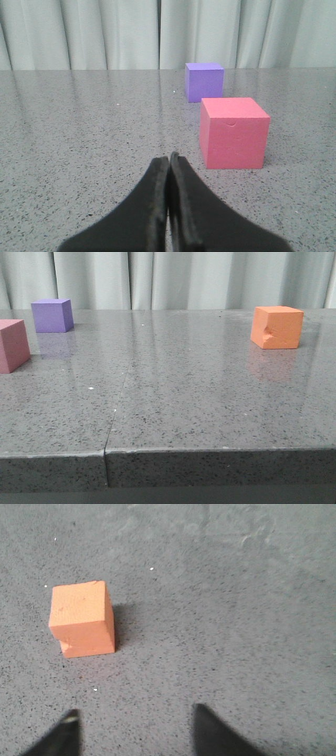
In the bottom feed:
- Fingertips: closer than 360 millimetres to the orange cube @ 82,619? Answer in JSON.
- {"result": true}
